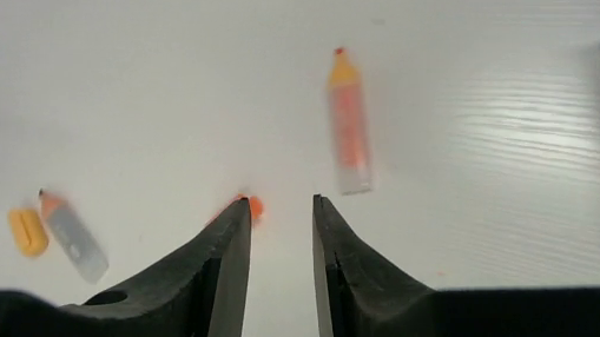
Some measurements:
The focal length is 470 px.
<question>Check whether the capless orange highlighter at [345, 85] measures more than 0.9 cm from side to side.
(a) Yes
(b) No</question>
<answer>(a) Yes</answer>
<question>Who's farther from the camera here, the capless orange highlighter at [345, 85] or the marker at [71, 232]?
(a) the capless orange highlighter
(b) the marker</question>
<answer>(b) the marker</answer>
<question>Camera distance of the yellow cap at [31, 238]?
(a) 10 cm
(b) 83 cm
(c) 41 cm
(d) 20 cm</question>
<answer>(c) 41 cm</answer>
